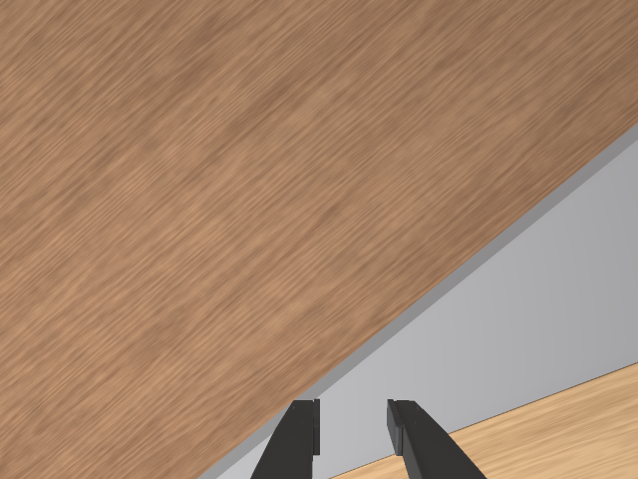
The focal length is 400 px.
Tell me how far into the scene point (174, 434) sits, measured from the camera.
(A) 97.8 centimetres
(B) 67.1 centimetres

(A)

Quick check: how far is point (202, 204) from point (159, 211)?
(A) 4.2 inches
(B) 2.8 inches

(A)

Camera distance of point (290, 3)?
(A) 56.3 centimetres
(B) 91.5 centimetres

(B)

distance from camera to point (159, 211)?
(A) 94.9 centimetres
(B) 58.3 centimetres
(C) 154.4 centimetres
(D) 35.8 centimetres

(A)

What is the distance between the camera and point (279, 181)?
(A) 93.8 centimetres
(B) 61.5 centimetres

(A)

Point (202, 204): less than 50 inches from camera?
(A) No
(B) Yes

(B)

